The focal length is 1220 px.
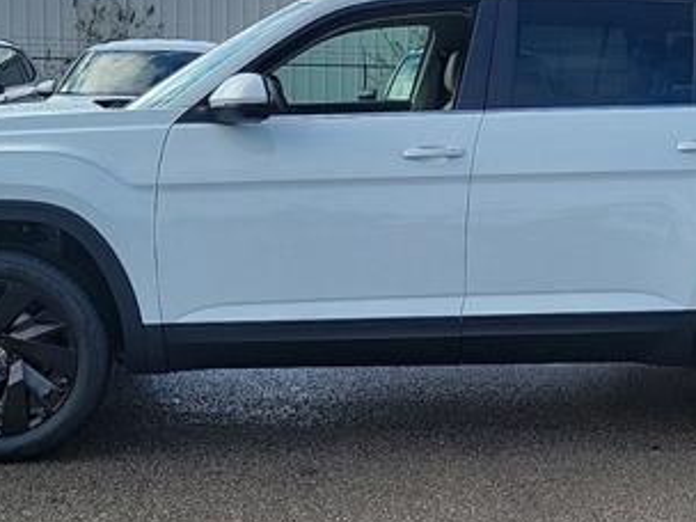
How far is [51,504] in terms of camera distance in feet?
14.3

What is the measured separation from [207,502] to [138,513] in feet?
0.80

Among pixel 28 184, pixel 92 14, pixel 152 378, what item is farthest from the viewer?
pixel 92 14

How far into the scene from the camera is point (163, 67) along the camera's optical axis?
11487mm

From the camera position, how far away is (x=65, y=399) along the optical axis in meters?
4.68

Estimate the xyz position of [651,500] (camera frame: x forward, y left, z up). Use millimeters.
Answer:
(4352, -1086, -856)

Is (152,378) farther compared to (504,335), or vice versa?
(152,378)

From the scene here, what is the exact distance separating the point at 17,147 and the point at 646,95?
2.40m

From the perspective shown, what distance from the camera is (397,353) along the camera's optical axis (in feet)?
15.6

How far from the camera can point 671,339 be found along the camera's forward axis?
4765mm

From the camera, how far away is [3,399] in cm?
468

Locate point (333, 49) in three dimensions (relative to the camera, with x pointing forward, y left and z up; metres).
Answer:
(5.47, 0.07, 0.95)

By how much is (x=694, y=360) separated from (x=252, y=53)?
2120mm

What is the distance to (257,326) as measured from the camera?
15.2 ft

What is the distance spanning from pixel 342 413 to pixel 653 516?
1663mm

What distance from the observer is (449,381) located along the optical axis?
597 cm

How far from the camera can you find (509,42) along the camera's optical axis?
187 inches

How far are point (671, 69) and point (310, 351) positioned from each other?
5.92ft

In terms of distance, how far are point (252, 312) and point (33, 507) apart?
1025 millimetres

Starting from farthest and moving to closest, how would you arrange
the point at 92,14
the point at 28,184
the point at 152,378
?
the point at 92,14 > the point at 152,378 > the point at 28,184

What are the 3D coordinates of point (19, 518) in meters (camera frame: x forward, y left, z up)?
(4.23, 1.10, -0.86)

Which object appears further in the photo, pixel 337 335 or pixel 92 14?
pixel 92 14
